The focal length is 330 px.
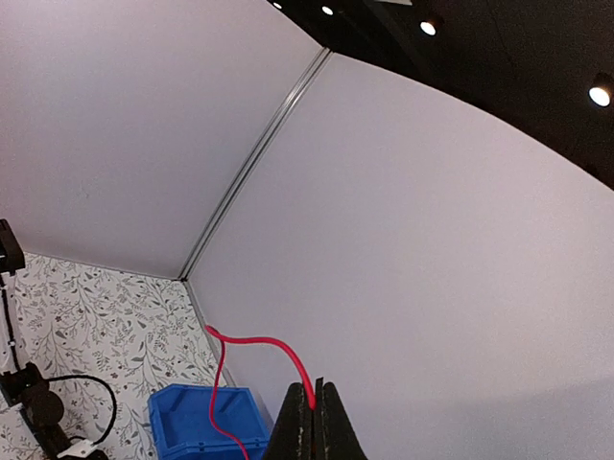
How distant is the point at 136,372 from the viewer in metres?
0.682

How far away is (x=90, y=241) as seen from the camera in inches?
34.72

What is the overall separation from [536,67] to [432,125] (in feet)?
9.259

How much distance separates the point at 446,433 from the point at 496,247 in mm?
353

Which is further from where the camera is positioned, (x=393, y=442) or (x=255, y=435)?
(x=255, y=435)

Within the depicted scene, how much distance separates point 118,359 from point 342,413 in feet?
2.684

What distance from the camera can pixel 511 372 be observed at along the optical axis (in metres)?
0.443

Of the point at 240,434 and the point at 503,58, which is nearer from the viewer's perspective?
the point at 240,434

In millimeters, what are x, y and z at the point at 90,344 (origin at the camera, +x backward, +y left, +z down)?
(-650, 538, 288)

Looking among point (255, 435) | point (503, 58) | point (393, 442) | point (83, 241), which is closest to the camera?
point (393, 442)

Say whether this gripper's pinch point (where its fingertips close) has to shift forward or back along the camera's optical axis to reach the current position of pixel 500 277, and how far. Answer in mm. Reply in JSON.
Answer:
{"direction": "forward", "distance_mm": 405}

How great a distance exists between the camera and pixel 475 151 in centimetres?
57.6

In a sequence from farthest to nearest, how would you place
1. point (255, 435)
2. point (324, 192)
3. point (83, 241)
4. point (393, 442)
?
point (83, 241)
point (324, 192)
point (255, 435)
point (393, 442)

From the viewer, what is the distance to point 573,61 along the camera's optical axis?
193.3 cm

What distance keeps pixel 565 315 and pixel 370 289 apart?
39.0 cm

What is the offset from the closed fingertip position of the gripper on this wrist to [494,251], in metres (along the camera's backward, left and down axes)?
(-0.422, -0.328, -0.010)

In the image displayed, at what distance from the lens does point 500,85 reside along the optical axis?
2.835 m

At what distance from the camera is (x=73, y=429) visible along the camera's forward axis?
44.8 centimetres

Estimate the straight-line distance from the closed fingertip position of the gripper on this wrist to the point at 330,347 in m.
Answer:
0.641

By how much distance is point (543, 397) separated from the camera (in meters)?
0.393

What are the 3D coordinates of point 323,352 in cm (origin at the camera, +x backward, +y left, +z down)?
(-70.4, -3.5, 28.1)

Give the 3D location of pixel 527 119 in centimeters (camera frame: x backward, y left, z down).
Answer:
(-286.7, -236.8, -117.7)

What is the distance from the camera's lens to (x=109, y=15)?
1.861 ft

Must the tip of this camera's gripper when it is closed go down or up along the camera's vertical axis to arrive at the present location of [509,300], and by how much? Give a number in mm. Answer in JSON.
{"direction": "down", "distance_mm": 72}

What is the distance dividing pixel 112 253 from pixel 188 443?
2.278 feet

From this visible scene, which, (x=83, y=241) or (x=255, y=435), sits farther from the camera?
(x=83, y=241)

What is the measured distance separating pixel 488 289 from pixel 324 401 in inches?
21.02
